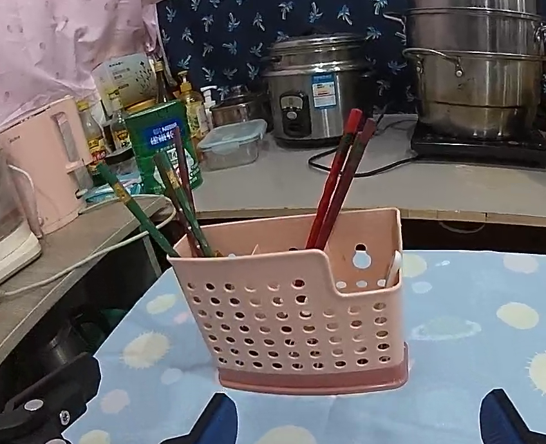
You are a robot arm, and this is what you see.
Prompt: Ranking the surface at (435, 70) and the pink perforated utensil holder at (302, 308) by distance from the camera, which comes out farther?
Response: the surface at (435, 70)

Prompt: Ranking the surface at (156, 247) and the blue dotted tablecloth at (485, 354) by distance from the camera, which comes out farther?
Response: the surface at (156, 247)

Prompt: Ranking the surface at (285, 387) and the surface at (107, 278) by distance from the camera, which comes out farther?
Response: the surface at (107, 278)

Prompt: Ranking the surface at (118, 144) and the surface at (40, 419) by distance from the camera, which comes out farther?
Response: the surface at (118, 144)

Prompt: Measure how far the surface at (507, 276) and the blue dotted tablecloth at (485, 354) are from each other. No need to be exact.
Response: 6in

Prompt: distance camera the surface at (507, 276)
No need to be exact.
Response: 16in

